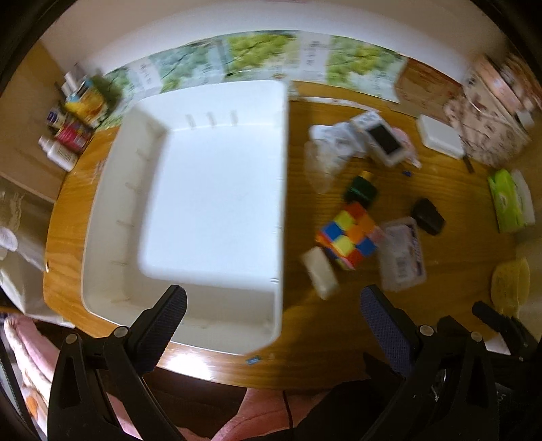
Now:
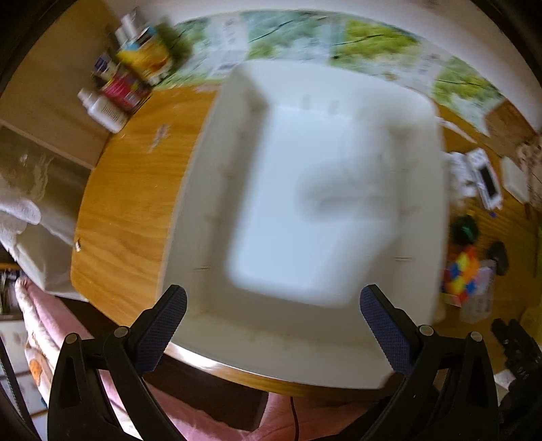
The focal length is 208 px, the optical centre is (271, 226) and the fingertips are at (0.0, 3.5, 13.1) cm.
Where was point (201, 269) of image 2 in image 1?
[118, 263]
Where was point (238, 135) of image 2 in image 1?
[144, 159]
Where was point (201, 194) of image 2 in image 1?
[111, 205]
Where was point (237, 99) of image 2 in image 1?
[140, 131]
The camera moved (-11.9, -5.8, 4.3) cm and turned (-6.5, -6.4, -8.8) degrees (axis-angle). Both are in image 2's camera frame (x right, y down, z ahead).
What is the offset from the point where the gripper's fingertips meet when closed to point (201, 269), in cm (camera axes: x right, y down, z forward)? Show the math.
In image 1: (118, 263)
Lens distortion: significant, but it mostly cancels in the depth
Without the rotation = (118, 263) rotated by (6.5, 6.4, 8.8) degrees = (150, 217)
Parallax in y = 217 - 269 = -52 px
Pixels from centre = 217 - 226 = -9 px
Depth = (focal length × move down - pixels from centre × move ahead) / parallax = (208 × (-5.8) - (-9) × 4.3) / (-52) = (-1206.4 - (-38.7)) / (-52) = -1167.7 / (-52) = 22.5 cm
Right of the camera ≈ -8.0 cm
Down from the camera ≈ 4.8 cm
From the fingertips = (right, down, depth) - fingertips = (-8.0, 4.8, 22.5) - (0.0, 3.5, 13.1) = (-8.0, 1.3, 9.4) cm
Between the fingers? no
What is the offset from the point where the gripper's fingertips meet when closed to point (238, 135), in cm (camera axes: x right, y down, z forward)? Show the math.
In image 1: (144, 159)
Lens distortion: too large to triangulate
Depth ≈ 26.3 cm
Right of the camera ≈ -4.4 cm
Down from the camera ≈ -12.4 cm
From the fingertips = (right, down, depth) - fingertips = (-4.4, -12.4, 26.3) - (0.0, 3.5, 13.1) = (-4.4, -15.9, 13.2) cm
Between the fingers? no
